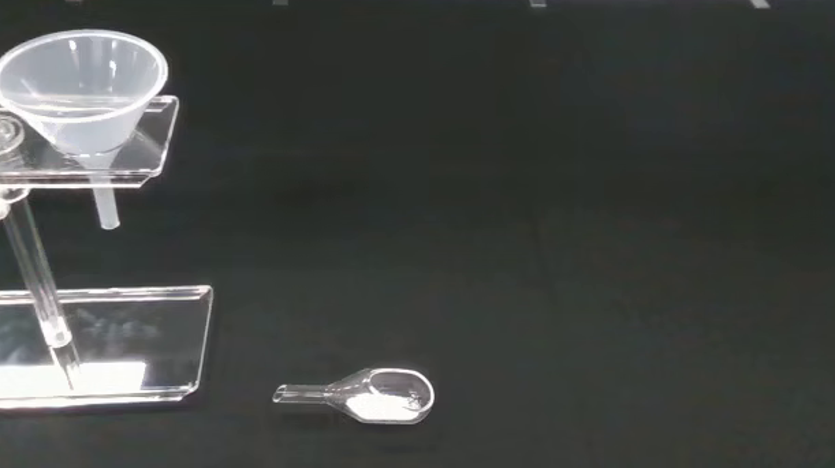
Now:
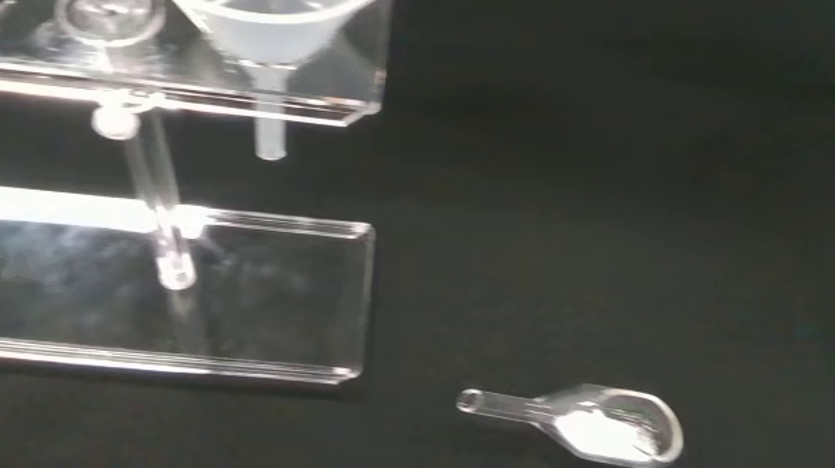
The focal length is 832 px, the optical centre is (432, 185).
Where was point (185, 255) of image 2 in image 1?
[60, 318]
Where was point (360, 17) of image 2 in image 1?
[153, 122]
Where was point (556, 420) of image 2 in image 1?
[345, 399]
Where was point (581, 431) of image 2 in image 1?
[365, 404]
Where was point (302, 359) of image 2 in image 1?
[156, 384]
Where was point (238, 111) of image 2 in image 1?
[74, 185]
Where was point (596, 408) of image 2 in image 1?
[370, 384]
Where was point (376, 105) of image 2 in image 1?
[159, 170]
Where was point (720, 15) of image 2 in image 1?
[486, 114]
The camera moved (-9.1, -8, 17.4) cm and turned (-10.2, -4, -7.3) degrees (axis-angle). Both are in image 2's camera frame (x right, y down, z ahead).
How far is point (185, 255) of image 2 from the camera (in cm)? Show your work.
In image 1: (60, 318)
Lens distortion: small
With the camera's turn undone = (60, 318) rotated by (10.2, 4, 7.3) degrees = (126, 125)
Disparity in y = 125 - 255 = -130 px
Pixels from centre = 125 - 185 = -60 px
Depth = (focal length * move down - pixels from centre * move ahead) / disparity = (832 * (-8) - (-60) * 17.4) / (-130) = (-6656 - (-1044)) / (-130) = -5612 / (-130) = 43.2 cm
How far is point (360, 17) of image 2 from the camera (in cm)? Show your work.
In image 1: (153, 122)
Lens distortion: small
With the camera's turn undone = (153, 122) rotated by (10.2, 4, 7.3) degrees = (228, -60)
Disparity in x = 228 - 360 = -132 px
Pixels from centre = 228 - 432 = -204 px
Depth = (focal length * move right - pixels from centre * move ahead) / disparity = (832 * (-9.1) - (-204) * 17.4) / (-132) = (-7571.2 - (-3549.6)) / (-132) = -4021.6 / (-132) = 30.5 cm
